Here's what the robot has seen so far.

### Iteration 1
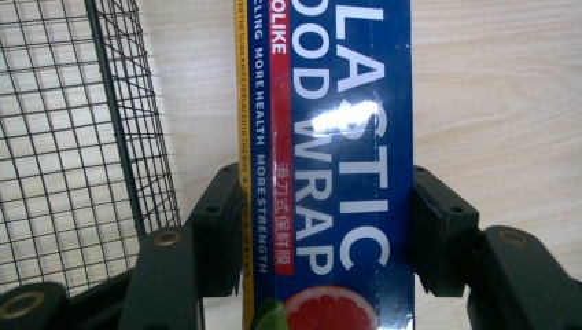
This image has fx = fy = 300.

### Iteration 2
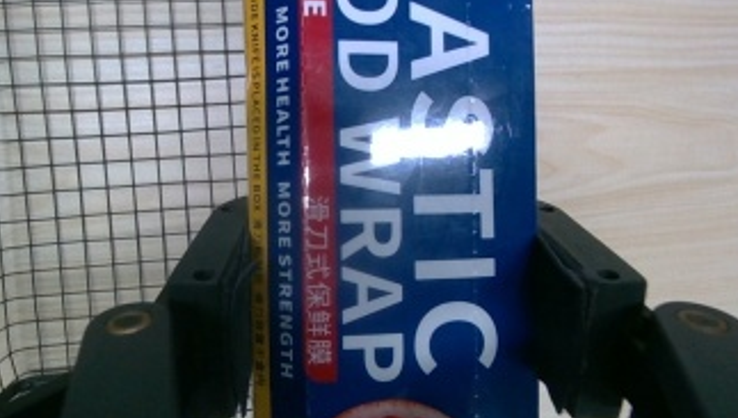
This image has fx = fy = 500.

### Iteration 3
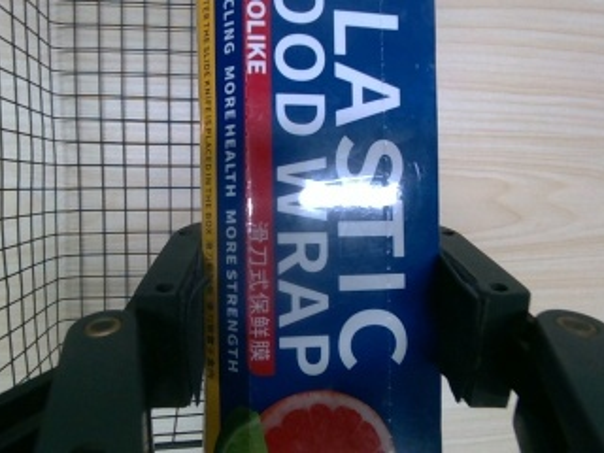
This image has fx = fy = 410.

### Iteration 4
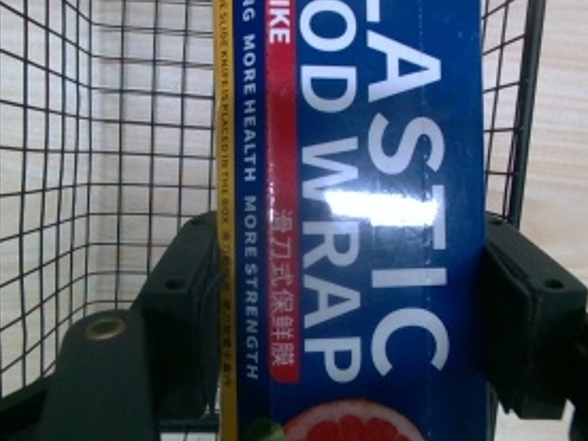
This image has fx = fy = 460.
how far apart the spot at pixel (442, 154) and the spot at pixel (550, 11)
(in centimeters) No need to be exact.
Just about 17 cm.

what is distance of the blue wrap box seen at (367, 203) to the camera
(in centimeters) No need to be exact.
About 8 cm.

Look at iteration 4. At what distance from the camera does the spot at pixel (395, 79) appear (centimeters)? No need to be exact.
8 cm or so.

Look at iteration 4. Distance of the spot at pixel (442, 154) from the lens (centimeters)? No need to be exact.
Somewhere near 8 cm.

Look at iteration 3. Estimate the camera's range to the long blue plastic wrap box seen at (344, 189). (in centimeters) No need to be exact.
Around 8 cm.

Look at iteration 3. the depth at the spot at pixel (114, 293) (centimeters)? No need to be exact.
Around 24 cm.

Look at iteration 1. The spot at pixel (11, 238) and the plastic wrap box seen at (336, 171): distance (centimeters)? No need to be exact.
Estimated: 23 cm.

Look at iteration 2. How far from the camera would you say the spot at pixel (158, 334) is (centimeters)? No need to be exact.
Depth: 6 cm.

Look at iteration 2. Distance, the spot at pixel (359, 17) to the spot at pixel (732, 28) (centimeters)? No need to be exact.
About 31 cm apart.

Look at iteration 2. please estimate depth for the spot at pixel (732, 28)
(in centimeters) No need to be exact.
30 cm, roughly.

